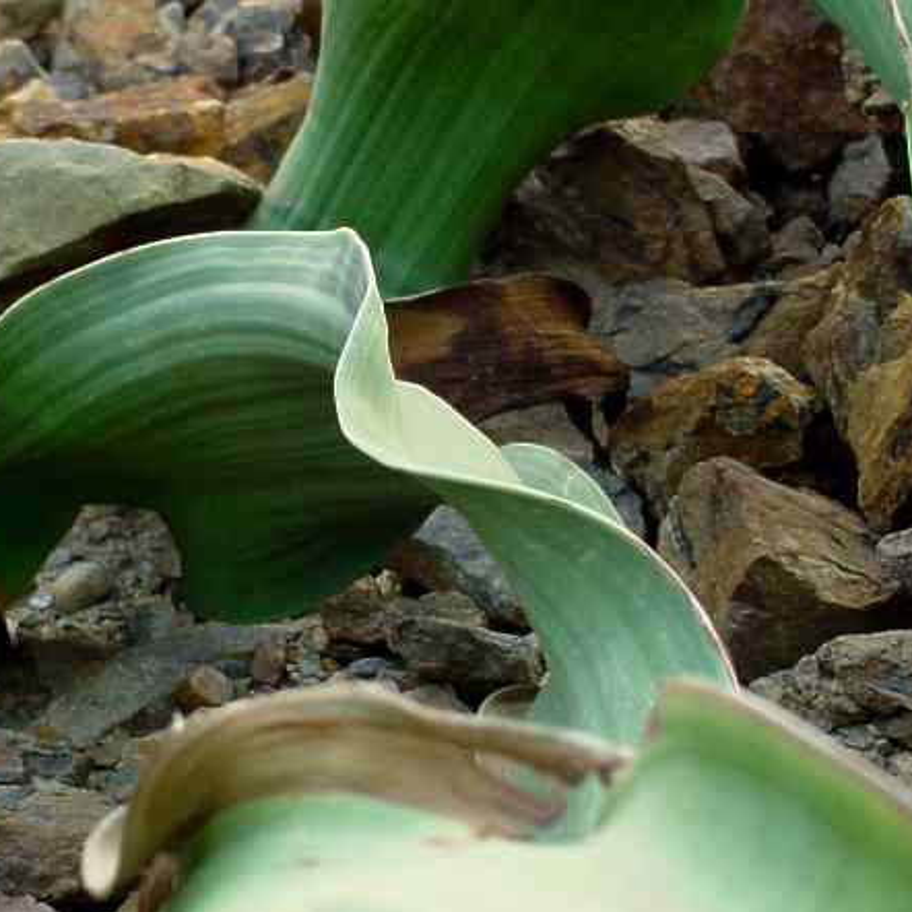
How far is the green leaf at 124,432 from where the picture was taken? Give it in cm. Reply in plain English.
In camera coordinates, the green leaf at 124,432 has a depth of 92.4 centimeters.
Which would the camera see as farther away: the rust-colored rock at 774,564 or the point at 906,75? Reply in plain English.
Between the rust-colored rock at 774,564 and the point at 906,75, the more distant from the lens is the rust-colored rock at 774,564.
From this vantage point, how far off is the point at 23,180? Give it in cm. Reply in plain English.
Looking through the camera, the point at 23,180 is about 118.0 centimeters away.
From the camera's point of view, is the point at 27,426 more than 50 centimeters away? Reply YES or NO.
YES
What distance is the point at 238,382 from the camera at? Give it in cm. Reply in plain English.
The point at 238,382 is at a depth of 89.8 centimeters.
